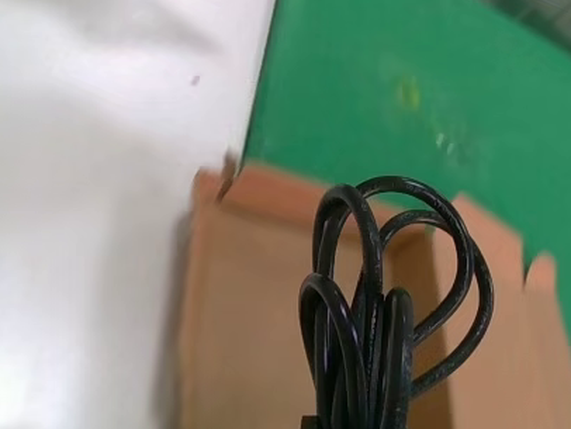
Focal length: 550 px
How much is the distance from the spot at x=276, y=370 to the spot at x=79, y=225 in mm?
173
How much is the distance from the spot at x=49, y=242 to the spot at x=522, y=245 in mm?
454
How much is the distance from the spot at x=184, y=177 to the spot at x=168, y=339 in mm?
136
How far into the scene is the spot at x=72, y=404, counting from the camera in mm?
335
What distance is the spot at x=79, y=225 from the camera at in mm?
394
